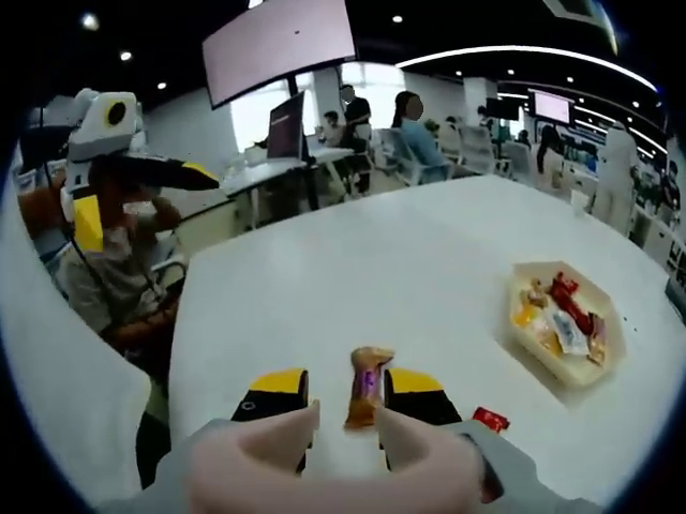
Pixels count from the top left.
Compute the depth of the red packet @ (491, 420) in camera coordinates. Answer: 12.3 cm
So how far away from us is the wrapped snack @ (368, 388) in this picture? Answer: 16.5 cm
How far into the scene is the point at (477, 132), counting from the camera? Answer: 175.6 cm
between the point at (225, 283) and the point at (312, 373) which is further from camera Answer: The point at (225, 283)
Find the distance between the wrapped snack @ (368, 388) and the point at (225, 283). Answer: 29.9 cm
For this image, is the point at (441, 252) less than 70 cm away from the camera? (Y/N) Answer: Y
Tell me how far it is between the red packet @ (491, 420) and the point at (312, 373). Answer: 17.3 cm
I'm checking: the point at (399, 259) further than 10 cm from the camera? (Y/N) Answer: Y
